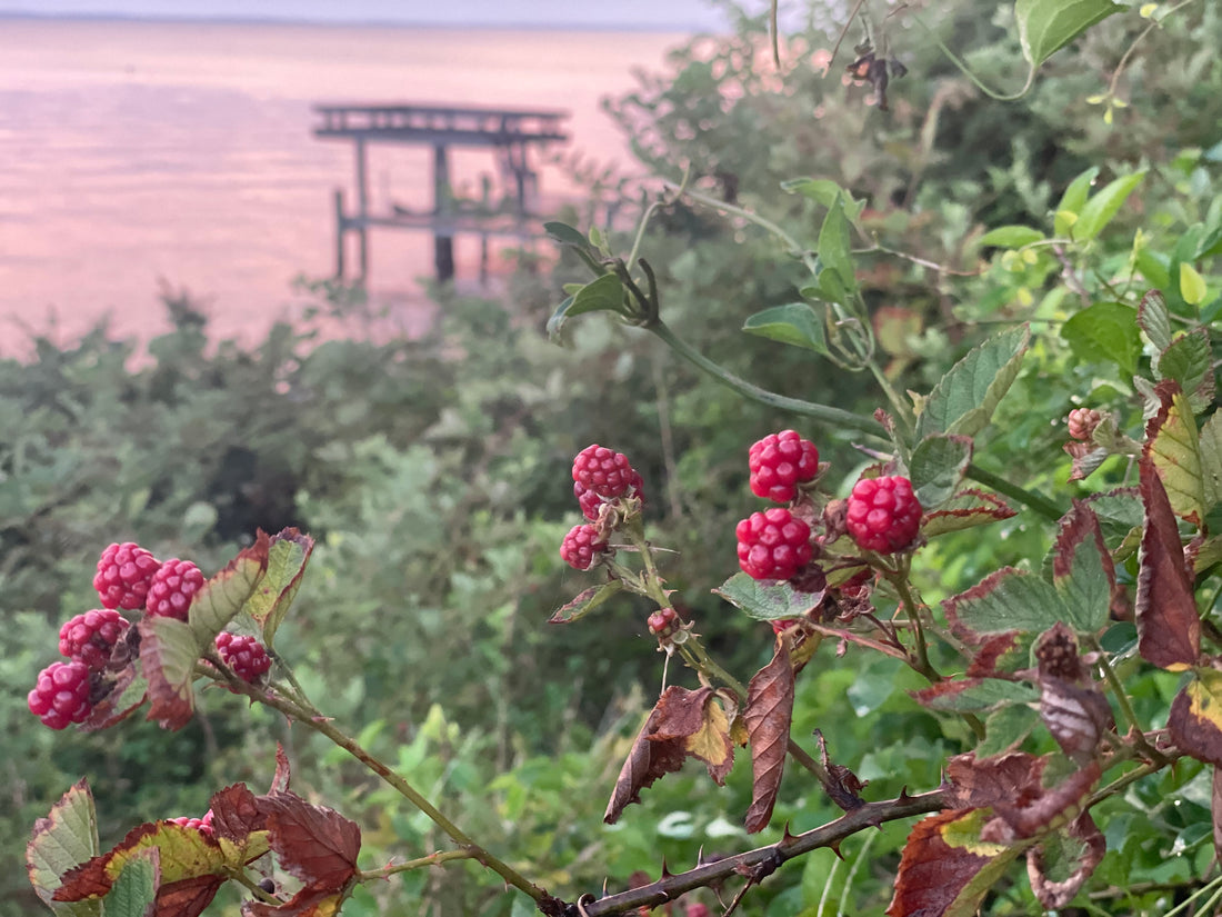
Query: The thorny stem @ column 386, row 777 and the pink berry @ column 883, row 514: which one is nearer to the camera? Tell me briefly.
Result: the pink berry
Query: Ignore everything else; how wide is the unripe red blackberry @ column 781, row 465? [centimeters] Tell me briefly.
Result: Something like 1.1 cm.
Query: Does the ripe berry cluster @ column 111, row 630 fit in 2.1 cm of space side to side? True or false?
Result: False
